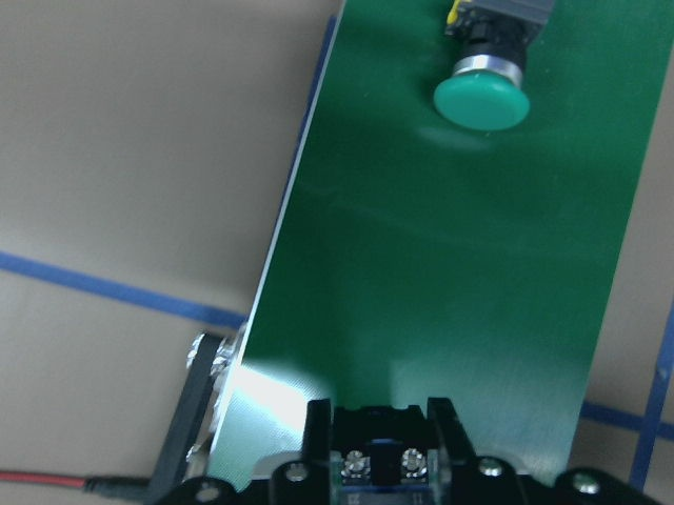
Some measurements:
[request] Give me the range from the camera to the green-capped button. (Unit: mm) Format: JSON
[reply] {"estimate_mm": 204}
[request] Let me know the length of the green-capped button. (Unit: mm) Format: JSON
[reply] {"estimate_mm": 38}
